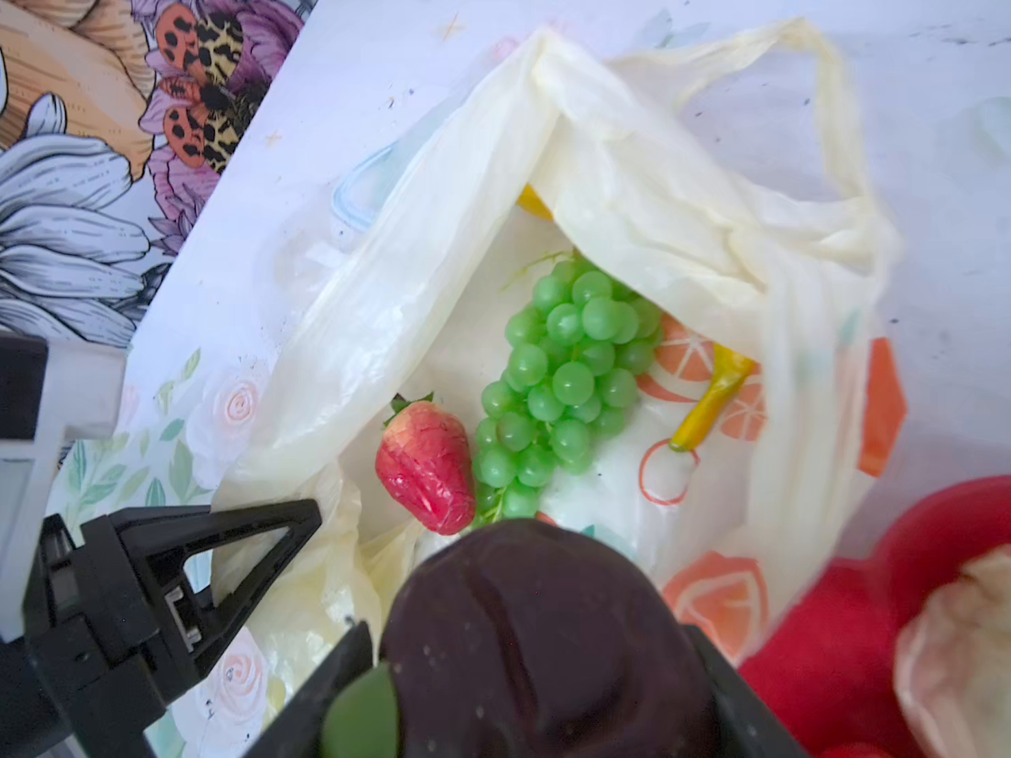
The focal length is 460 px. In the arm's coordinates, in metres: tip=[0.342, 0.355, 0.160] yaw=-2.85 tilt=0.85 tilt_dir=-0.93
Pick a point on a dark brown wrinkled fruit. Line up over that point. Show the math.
Dark brown wrinkled fruit: pixel (547, 670)
Going straight down, the gripper lands at: (517, 653)
Error right in the picture ~ 0.014 m
Error up in the picture ~ 0.002 m
Picture right, in the arm's axes = (cos(yaw), sin(yaw)) = (cos(-2.85), sin(-2.85)) = (-0.958, -0.287)
Picture up, in the arm's axes = (-sin(yaw), cos(yaw)) = (0.287, -0.958)
Move = error right * picture right + error up * picture up = 0.014 * (-0.958, -0.287) + 0.002 * (0.287, -0.958) = (-0.013, -0.006) m
New position = tip + move = (0.342, 0.355) + (-0.013, -0.006) = (0.329, 0.349) m
Distance to move = sqrt((-0.013)**2 + (-0.006)**2) = 0.014 m
Lined up to begin with (within 0.02 m)? 0.014 < 0.02, so yes
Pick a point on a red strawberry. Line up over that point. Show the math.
Red strawberry: pixel (424, 457)
Going straight down, the gripper lands at: (517, 653)
Error right in the picture ~ -0.090 m
Error up in the picture ~ 0.061 m
Picture right, in the arm's axes = (cos(yaw), sin(yaw)) = (cos(-2.85), sin(-2.85)) = (-0.958, -0.287)
Picture up, in the arm's axes = (-sin(yaw), cos(yaw)) = (0.287, -0.958)
Move = error right * picture right + error up * picture up = -0.090 * (-0.958, -0.287) + 0.061 * (0.287, -0.958) = (0.104, -0.033) m
New position = tip + move = (0.342, 0.355) + (0.104, -0.033) = (0.446, 0.322) m
Distance to move = sqrt(0.104**2 + (-0.033)**2) = 0.109 m
Lined up to begin with (within 0.02 m)? 0.109 >= 0.02, so no
